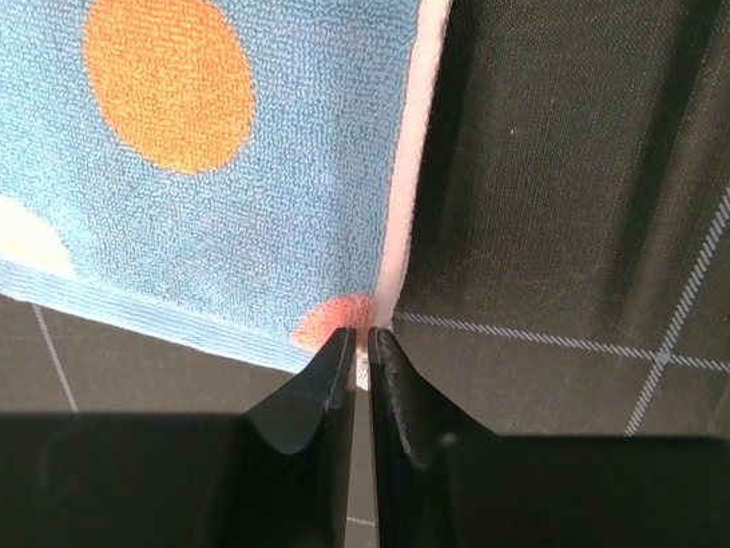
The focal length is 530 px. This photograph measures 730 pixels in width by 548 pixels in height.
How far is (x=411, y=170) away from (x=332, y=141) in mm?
21

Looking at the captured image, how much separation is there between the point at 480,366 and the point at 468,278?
0.032 m

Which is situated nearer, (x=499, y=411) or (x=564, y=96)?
(x=564, y=96)

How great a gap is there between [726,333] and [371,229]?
98 mm

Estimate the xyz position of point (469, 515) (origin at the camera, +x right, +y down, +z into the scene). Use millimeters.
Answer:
(7, 15, 33)

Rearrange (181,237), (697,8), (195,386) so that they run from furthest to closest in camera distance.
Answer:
(195,386)
(181,237)
(697,8)

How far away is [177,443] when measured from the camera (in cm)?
3.3

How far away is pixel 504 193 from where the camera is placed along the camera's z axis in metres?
0.132

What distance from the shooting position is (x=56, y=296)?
0.182m

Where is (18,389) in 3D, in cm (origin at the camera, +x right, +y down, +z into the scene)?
(-15.3, 5.1, 22.9)

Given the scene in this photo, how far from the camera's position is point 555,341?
150 mm

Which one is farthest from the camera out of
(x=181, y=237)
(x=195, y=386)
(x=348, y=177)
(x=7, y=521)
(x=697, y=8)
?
(x=195, y=386)

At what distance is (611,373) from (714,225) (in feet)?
0.166

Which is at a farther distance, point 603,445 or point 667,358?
point 667,358

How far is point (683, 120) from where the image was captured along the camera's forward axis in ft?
0.375

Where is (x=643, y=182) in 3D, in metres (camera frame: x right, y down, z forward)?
(0.066, -0.022, 0.123)

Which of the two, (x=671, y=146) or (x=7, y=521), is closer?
(x=7, y=521)

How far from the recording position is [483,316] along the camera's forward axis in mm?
152

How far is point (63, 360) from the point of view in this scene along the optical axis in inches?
8.31

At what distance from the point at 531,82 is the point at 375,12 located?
0.038 m

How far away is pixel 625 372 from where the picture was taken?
14.9 centimetres

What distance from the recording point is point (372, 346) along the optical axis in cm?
14.1

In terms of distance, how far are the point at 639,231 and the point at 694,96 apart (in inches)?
1.29
